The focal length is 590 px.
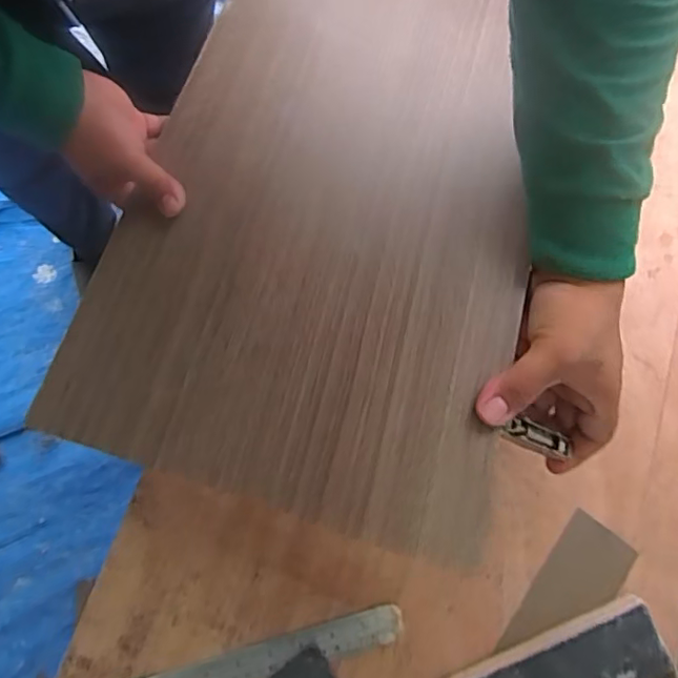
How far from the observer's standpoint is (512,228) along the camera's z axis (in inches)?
16.29

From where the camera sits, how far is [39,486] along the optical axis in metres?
1.122

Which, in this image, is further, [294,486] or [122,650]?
[122,650]

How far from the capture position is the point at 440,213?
42.6 cm

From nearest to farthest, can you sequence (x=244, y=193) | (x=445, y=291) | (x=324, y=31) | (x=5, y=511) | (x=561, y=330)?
(x=561, y=330) → (x=445, y=291) → (x=244, y=193) → (x=324, y=31) → (x=5, y=511)

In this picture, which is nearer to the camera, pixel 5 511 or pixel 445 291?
pixel 445 291

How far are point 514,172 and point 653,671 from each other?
0.395m

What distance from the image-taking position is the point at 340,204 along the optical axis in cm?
44.0

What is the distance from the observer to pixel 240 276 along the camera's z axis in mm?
435

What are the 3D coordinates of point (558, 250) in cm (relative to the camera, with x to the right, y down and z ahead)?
(13.5, -5.6, 36.5)

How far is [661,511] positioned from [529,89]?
378 mm

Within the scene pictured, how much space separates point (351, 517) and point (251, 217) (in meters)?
0.227

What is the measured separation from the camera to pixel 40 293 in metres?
1.146

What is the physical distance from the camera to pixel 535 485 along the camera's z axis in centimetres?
52.9

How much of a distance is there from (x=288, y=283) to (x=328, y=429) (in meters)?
0.109

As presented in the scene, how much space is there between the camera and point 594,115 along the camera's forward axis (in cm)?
33.2

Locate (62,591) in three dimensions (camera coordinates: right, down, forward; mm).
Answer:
(-501, 447, 1109)

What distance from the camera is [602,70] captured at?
32.0 cm

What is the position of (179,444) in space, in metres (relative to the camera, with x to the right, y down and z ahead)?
(-0.108, 0.068, 0.402)

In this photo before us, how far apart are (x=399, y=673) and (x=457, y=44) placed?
1.685 ft

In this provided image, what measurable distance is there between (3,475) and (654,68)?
1.196 meters

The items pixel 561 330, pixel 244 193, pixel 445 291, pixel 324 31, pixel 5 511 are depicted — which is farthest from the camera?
pixel 5 511

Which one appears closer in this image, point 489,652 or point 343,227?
point 343,227
